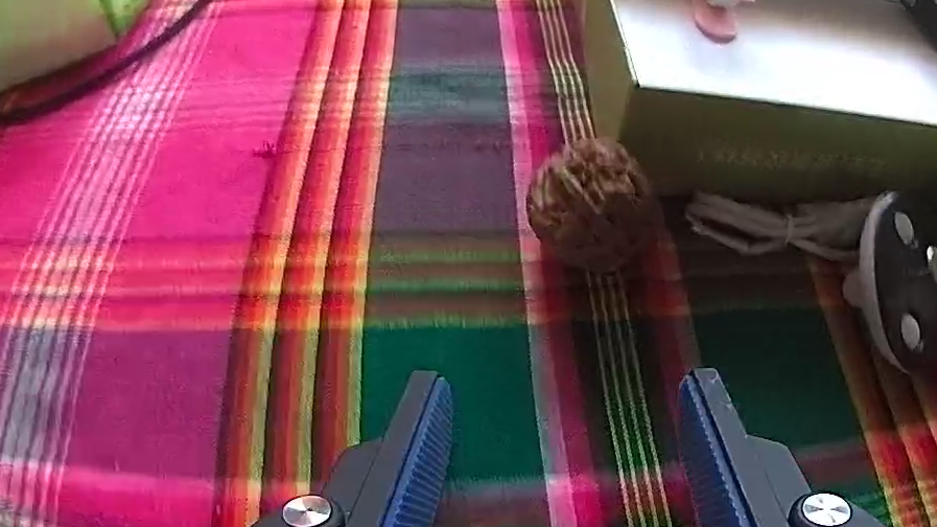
### After the brown nut near (591, 204) and the black disc trade places, the brown nut near (591, 204) ends up on which side of where it started in the image, left or right?
(A) left (B) right
(B)

### Suppose the robot wants the black disc to leave its view as fast as possible. Should it rotate the camera left or right?
(A) left (B) right
(A)

